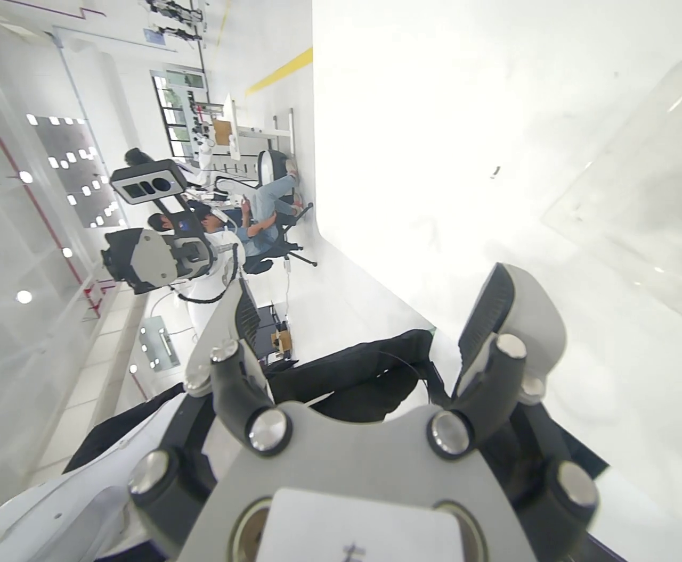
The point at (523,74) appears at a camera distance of 0.20 metres.
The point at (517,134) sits 0.21 metres from the camera.
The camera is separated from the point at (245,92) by 4.01 metres.
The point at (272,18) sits 2.51 metres from the camera.
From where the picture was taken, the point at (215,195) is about 2.73 metres away.
